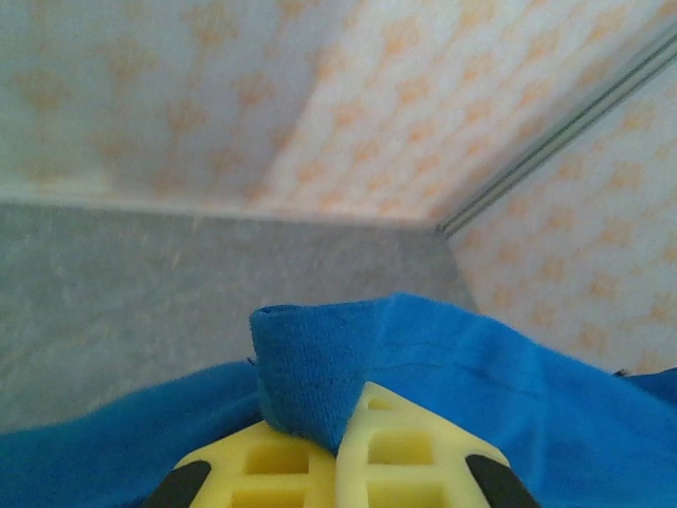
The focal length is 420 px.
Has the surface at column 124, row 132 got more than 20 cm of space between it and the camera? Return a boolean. true
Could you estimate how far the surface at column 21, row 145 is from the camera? roughly 47.6 cm
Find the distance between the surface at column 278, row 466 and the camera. roughly 7.1 cm
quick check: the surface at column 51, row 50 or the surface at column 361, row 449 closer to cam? the surface at column 361, row 449
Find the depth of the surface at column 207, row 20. roughly 41.5 cm
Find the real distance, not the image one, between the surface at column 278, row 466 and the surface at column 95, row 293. roughly 51.9 cm
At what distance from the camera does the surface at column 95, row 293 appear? roughly 50.7 cm
